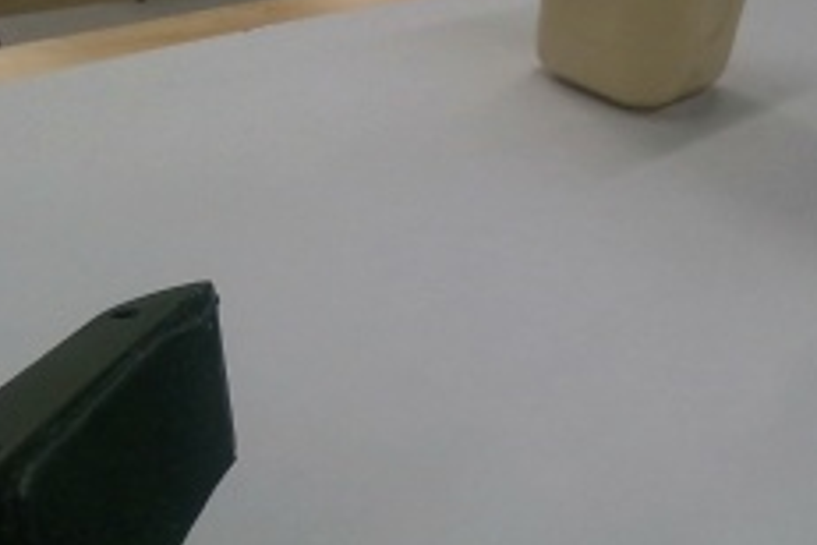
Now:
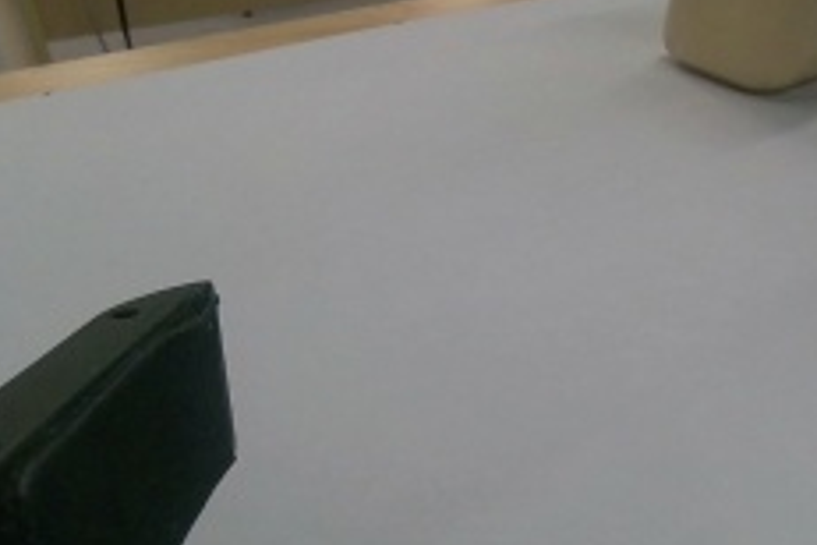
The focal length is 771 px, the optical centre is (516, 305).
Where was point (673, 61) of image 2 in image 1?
[549, 74]
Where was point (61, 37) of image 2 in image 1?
out of view
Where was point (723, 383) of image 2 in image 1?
[569, 481]
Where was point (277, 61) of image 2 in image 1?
[98, 79]
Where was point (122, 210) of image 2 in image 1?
out of view
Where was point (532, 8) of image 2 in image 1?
[402, 12]
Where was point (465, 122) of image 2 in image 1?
[307, 151]
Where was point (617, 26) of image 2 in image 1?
[492, 32]
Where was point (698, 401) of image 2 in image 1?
[539, 507]
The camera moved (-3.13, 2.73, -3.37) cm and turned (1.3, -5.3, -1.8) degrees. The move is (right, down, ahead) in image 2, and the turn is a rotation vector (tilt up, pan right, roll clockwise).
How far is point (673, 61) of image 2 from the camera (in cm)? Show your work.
In image 1: (549, 74)
Lens distortion: small
With the camera's turn undone = (549, 74) rotated by (-1.3, 5.3, 1.8) degrees = (627, 93)
Disparity in x = 627 − 673 = -46 px
Pixels from centre = 627 − 516 = 111 px
Depth = (focal length × move right − pixels from centre × move ahead) / disparity = (771 × (-3.13) − 111 × (-3.37)) / (-46) = (-2413.23 − (-374.07)) / (-46) = -2039.16 / (-46) = 44.3 cm
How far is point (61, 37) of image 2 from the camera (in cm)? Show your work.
In image 1: out of view, so can't triangulate
Depth ≈ 139.3 cm
